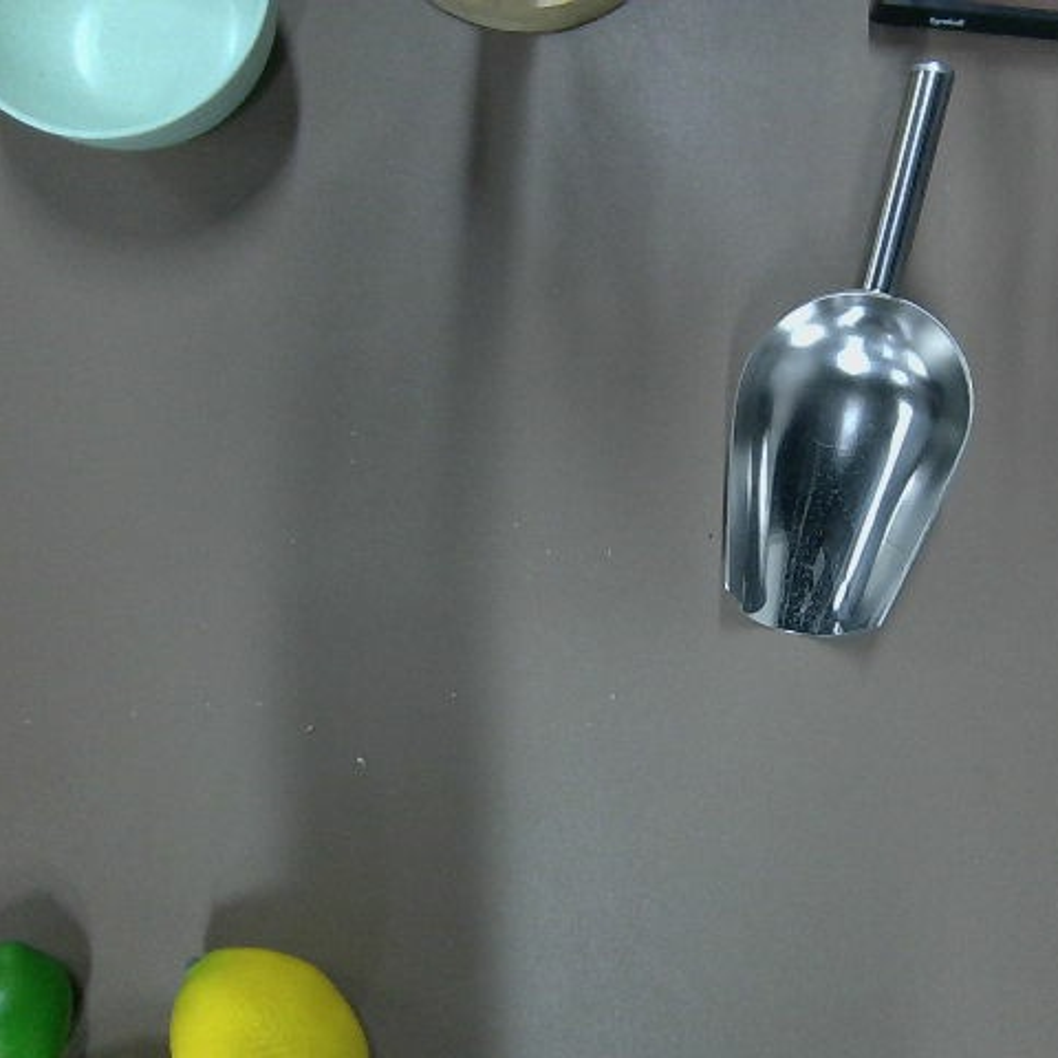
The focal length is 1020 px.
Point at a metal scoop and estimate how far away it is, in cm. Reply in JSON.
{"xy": [849, 424], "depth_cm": 43.5}
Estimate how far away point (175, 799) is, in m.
0.449
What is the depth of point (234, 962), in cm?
41.5
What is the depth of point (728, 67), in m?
0.466
